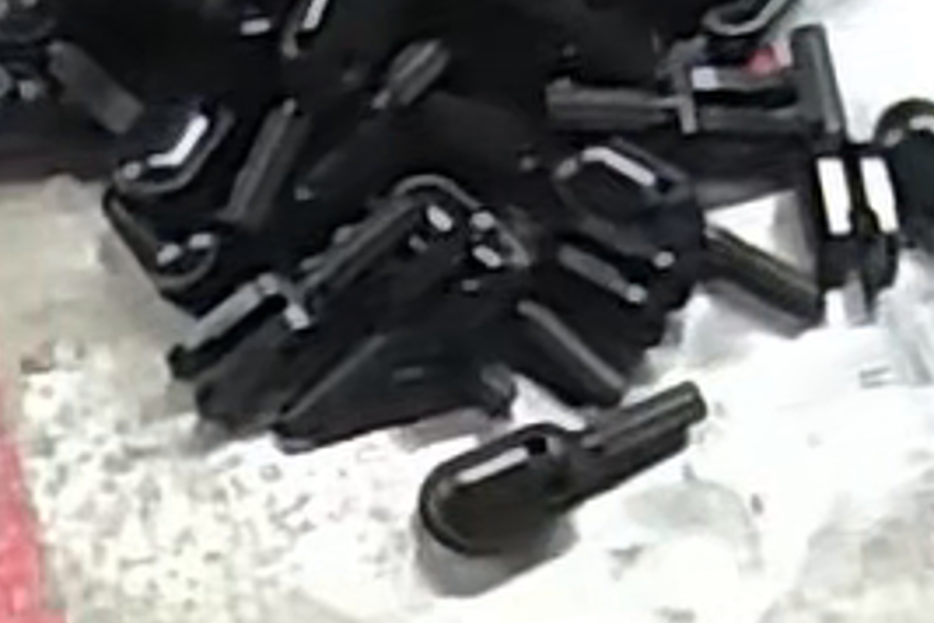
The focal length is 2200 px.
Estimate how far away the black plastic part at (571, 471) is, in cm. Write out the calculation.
Opposite edges: (424, 535), (703, 394)
Actual span: about 4.4 cm
Span in the image = sqrt((703 - 424)^2 + (535 - 394)^2) = 313 px
Depth = focal length * actual span / span in the image = 2200 * 4.4 / 313 = 30.9 cm
